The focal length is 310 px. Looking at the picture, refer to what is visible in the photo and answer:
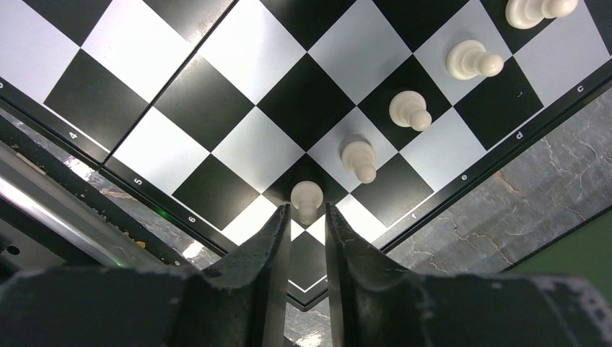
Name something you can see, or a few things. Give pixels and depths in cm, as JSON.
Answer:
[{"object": "board", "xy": [231, 72], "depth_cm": 13.1}]

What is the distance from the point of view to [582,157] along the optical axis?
0.177 meters

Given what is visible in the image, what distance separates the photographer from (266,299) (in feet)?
0.258

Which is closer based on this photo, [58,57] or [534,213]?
[58,57]

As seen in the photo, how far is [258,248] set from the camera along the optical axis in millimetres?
92

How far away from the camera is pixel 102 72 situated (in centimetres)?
12.8

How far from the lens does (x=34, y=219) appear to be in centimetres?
17.4

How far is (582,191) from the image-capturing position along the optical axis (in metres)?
0.187

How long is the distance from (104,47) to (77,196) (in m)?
0.111

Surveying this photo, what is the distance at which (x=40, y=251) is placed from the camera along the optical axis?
0.569 ft

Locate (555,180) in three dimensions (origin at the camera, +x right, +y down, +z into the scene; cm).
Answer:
(14.5, 0.4, 18.3)

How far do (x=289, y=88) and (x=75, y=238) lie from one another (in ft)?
0.509

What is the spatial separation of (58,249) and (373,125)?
18.8 cm

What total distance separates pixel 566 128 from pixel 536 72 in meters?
0.054

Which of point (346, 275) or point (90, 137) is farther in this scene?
point (90, 137)

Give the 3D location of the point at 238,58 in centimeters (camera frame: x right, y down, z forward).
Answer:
(-3.0, -4.7, 12.8)

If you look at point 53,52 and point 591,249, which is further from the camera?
point 591,249

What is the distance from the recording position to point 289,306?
21.5 cm
